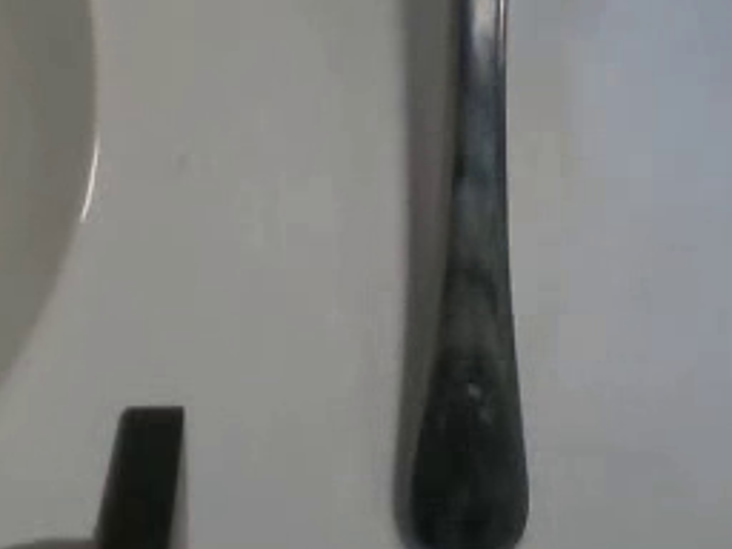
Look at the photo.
- depth to the spot at (170, 444): 163 mm
- lens-to-spot at (284, 370) distance: 306 mm
- the spot at (470, 530) distance to camera: 301 mm
- camera-to-spot at (547, 373) distance: 318 mm
- depth reading for the spot at (481, 496): 302 mm
- distance from camera to the spot at (161, 350): 301 mm
- lens-to-spot at (247, 158) distance: 312 mm
- estimated 3D distance, the spot at (470, 530) to the spot at (170, 444): 146 mm
